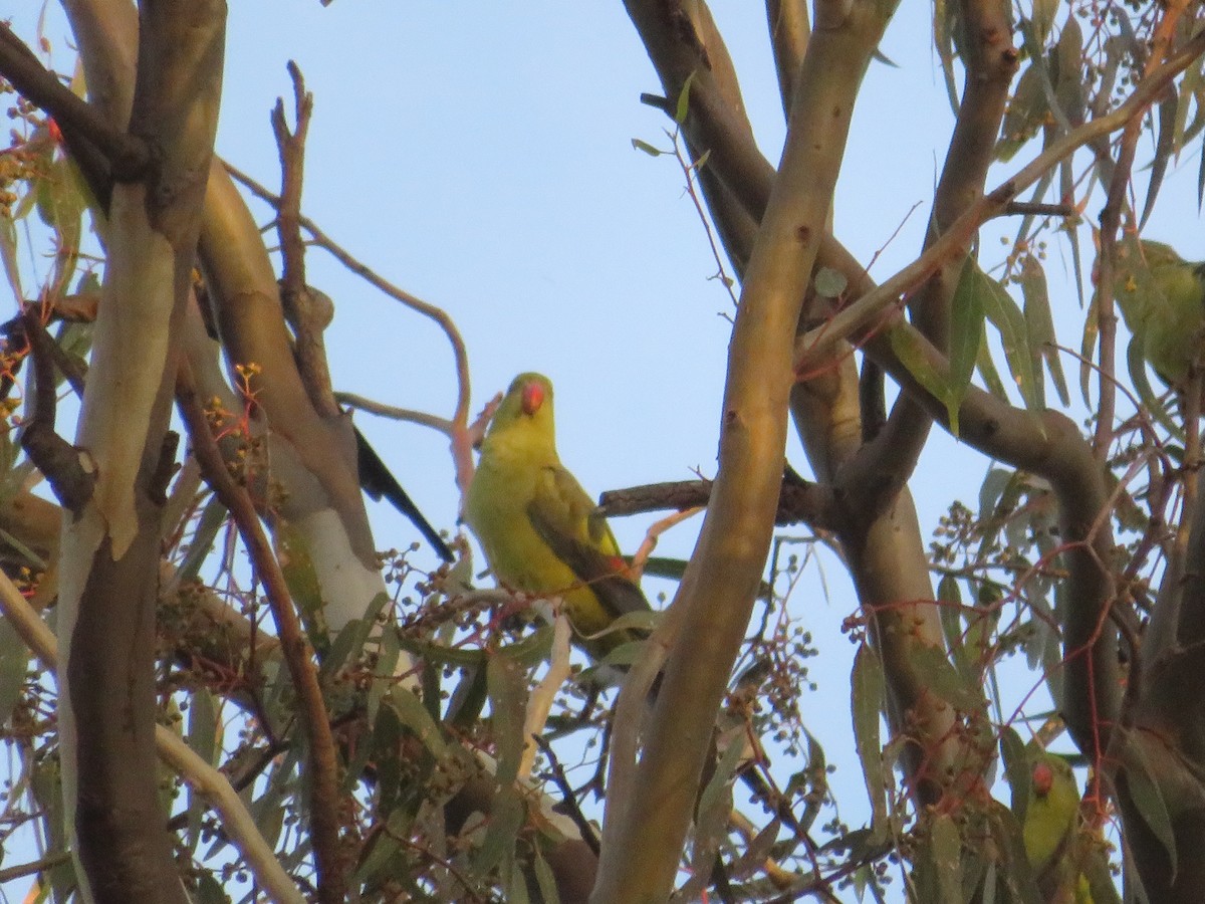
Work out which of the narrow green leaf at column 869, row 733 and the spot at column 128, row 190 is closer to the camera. The closer one is the spot at column 128, row 190.
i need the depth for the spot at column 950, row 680 That's 1.43 metres.
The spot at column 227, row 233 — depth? The spot at column 227, row 233 sits about 1.58 metres away.
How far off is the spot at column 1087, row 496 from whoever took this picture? Depth: 1.56 metres.
